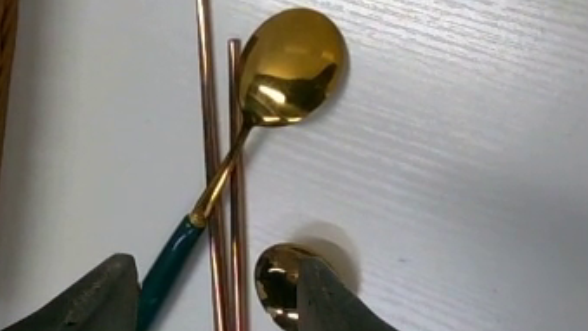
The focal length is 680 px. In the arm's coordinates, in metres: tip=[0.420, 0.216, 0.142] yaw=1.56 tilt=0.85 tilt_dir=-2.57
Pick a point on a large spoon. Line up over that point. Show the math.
Large spoon: at (292, 64)
Going straight down, the gripper lands at: (406, 181)
Gap right in the image ~ -0.042 m
Gap up in the image ~ 0.042 m
Image right, in the arm's axes = (cos(yaw), sin(yaw)) = (cos(1.56), sin(1.56)) = (0.011, 1.000)
Image up, in the arm's axes = (-sin(yaw), cos(yaw)) = (-1.000, 0.011)
Move = gap right * image right + gap up * image up = -0.042 * (0.011, 1.000) + 0.042 * (-1.000, 0.011) = (-0.042, -0.042) m
Goal = tip + move = (0.420, 0.216) + (-0.042, -0.042) = (0.378, 0.174) m
Length of the move = sqrt((-0.042)**2 + (-0.042)**2) = 0.059 m
Already lined up (within 0.02 m)? 0.059 >= 0.02, so no
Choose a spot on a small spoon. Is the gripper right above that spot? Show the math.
Small spoon: at (276, 293)
Going straight down, the gripper lands at: (406, 181)
Gap right in the image ~ -0.044 m
Gap up in the image ~ -0.047 m
Image right, in the arm's axes = (cos(yaw), sin(yaw)) = (cos(1.56), sin(1.56)) = (0.011, 1.000)
Image up, in the arm's axes = (-sin(yaw), cos(yaw)) = (-1.000, 0.011)
Move = gap right * image right + gap up * image up = -0.044 * (0.011, 1.000) + (-0.047) * (-1.000, 0.011) = (0.047, -0.045) m
Goal = tip + move = (0.420, 0.216) + (0.047, -0.045) = (0.467, 0.171) m
Length of the move = sqrt(0.047**2 + (-0.045)**2) = 0.065 m
Lined up (within 0.02 m)? 0.065 >= 0.02, so no
